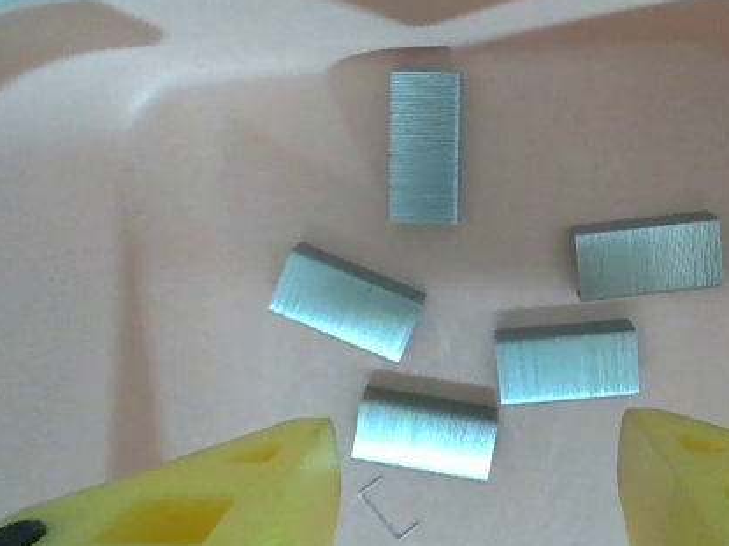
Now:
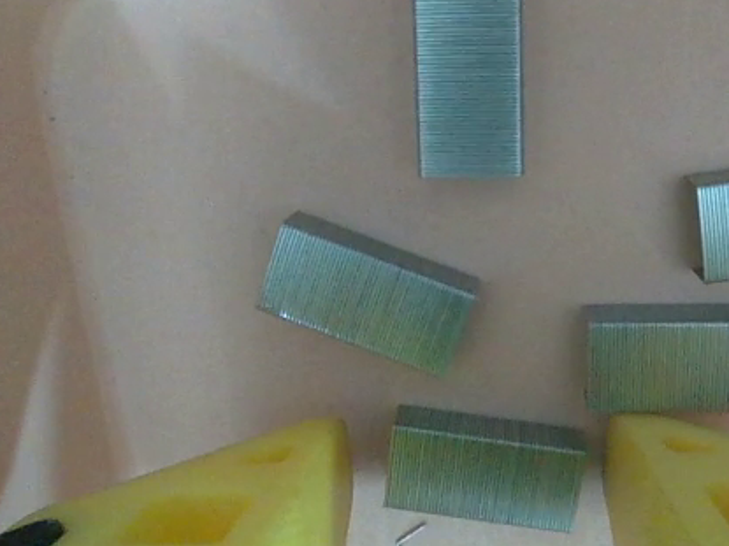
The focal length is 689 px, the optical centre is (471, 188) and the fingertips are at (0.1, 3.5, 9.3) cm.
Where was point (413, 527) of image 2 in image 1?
[374, 479]
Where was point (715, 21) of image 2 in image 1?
[593, 125]
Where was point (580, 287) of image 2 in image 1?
[495, 301]
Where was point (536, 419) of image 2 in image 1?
[464, 398]
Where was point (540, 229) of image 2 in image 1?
[469, 259]
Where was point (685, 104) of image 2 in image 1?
[572, 178]
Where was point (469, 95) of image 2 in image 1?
[424, 168]
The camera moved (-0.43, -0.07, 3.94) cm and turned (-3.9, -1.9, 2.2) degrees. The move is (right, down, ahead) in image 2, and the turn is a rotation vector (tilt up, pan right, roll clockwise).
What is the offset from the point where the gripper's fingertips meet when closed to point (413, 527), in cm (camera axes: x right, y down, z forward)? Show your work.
Match in image 1: (374, 479)
Lens distortion: small
Without the rotation = (374, 479) rotated by (3.9, 1.9, -2.2) degrees = (409, 427)
Disparity in y = 427 - 527 = -100 px
Pixels from centre = 427 - 188 = 239 px
Depth = (focal length * move down - pixels from centre * move ahead) / disparity = (689 * (-0.07) - 239 * 3.94) / (-100) = (-48.23 - 941.66) / (-100) = -989.89 / (-100) = 9.9 cm
Right of the camera = (x - centre x) * depth / focal length = (413 - 471) * 9.9 / 689 = -0.8 cm
Down from the camera = (y - centre y) * depth / focal length = (527 - 188) * 9.9 / 689 = 4.9 cm
Offset = (right, down, depth) - fingertips = (-0.8, 4.9, 9.9) - (0.1, 3.5, 9.3) = (-0.9, 1.4, 0.6) cm
Between the fingers? maybe
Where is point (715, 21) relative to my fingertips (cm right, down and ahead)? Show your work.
Match in image 1: (593, 125)
Lens distortion: small
Without the rotation = (593, 125) rotated by (3.9, 1.9, -2.2) degrees = (614, 72)
Disparity in x = 614 - 715 = -101 px
Pixels from centre = 614 - 471 = 143 px
Depth = (focal length * move right - pixels from centre * move ahead) / disparity = (689 * (-0.43) - 143 * 3.94) / (-101) = (-296.27 - 563.42) / (-101) = -859.69 / (-101) = 8.5 cm
Right of the camera = (x - centre x) * depth / focal length = (715 - 471) * 8.5 / 689 = 3.0 cm
Down from the camera = (y - centre y) * depth / focal length = (21 - 188) * 8.5 / 689 = -2.1 cm
Offset = (right, down, depth) - fingertips = (3.0, -2.1, 8.5) - (0.1, 3.5, 9.3) = (2.9, -5.6, -0.8) cm
Between the fingers? no
